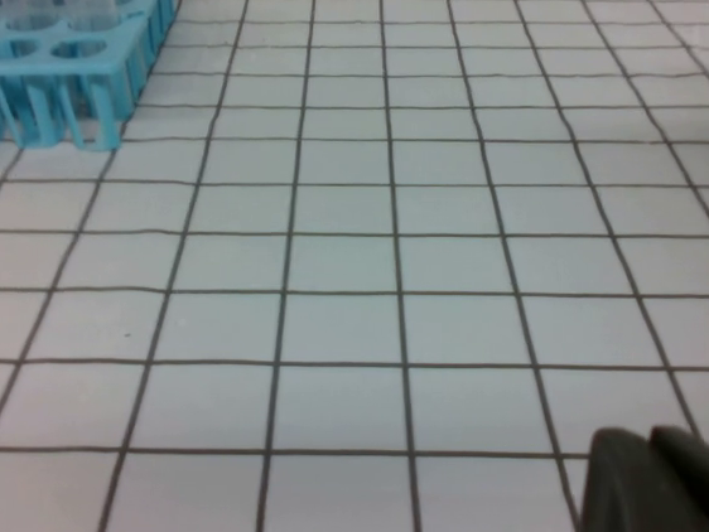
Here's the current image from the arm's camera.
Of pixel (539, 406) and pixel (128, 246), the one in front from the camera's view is pixel (539, 406).
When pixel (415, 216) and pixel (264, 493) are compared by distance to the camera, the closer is pixel (264, 493).
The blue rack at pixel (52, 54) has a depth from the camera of 36.0 centimeters.
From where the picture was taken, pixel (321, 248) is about 33.6 centimeters away.
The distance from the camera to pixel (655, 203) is 36.7 centimeters.
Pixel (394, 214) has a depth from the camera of 35.6 centimeters.
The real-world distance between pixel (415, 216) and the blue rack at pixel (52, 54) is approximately 18.8 centimeters.
